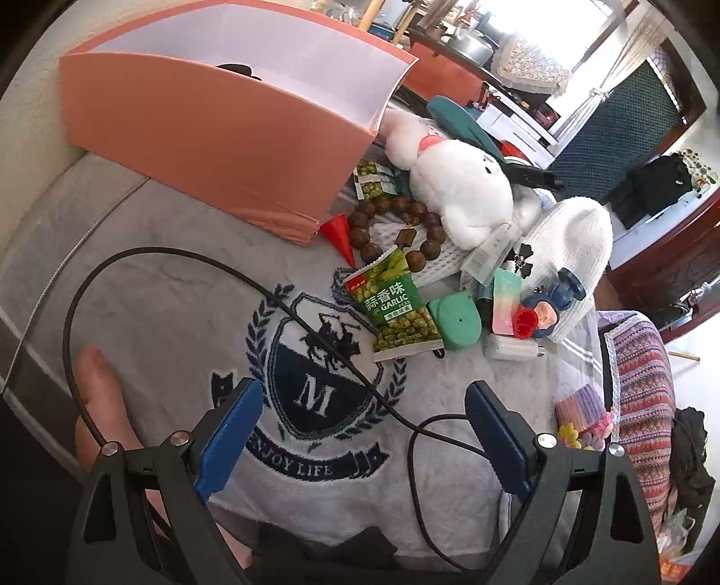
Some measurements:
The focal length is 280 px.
In this picture, how far from the camera is the white knit hat at [572, 252]?
A. 276 mm B. 595 mm
A. 276 mm
Give an estimate of the distance between point [518, 271] and the white knit hat at [572, 252].
A. 91 mm B. 179 mm C. 128 mm
A. 91 mm
Does the grey towel at [180, 288] lie beyond 91 mm of the camera?
A. No B. Yes
B. Yes
How far back from the lens is the red cone at [338, 234]?
A. 91 mm B. 232 mm C. 57 mm D. 146 mm
B. 232 mm
Straight-line distance, the grey towel at [180, 288] to the red cone at [338, 234]?
A. 136 mm B. 71 mm
A. 136 mm
distance from camera to point [396, 304]?
A. 825 mm B. 204 mm C. 410 mm D. 1659 mm
B. 204 mm
What's the camera depth reading for point [164, 196]?
A. 55 mm B. 30 mm C. 102 mm D. 188 mm
D. 188 mm
What's the depth of point [344, 223] in this frame?
A. 25 mm B. 110 mm C. 233 mm D. 52 mm
C. 233 mm
